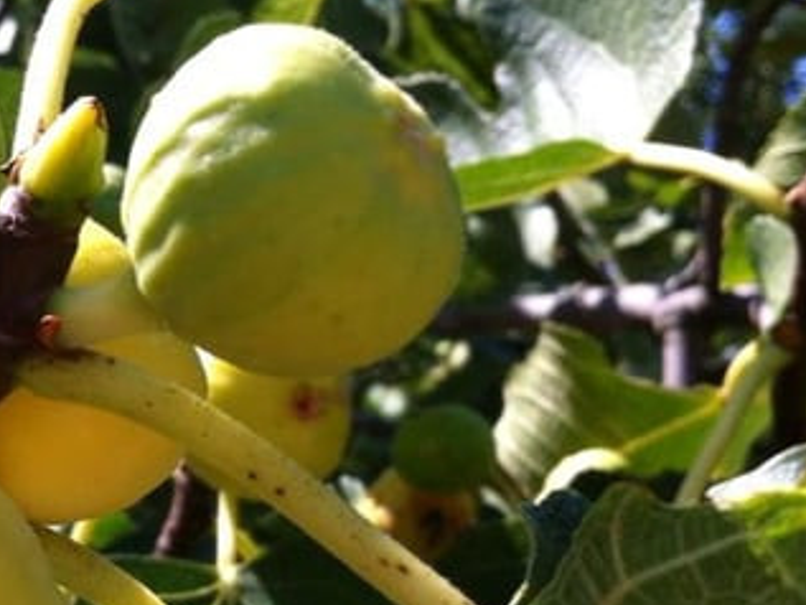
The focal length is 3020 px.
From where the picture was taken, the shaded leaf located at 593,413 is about 0.58 m away.
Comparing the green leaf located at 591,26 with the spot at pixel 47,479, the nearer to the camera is the spot at pixel 47,479.
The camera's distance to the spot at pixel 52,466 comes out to 0.32 m.
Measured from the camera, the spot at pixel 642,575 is 0.29 m away.
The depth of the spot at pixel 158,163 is 0.30 m.
